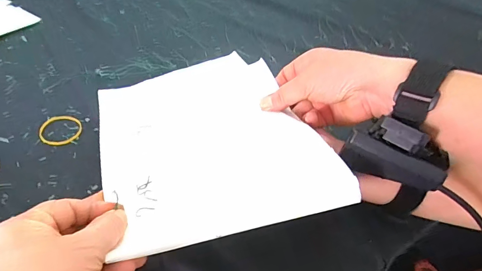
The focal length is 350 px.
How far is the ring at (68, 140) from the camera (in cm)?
35.9
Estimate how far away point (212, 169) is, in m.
0.312
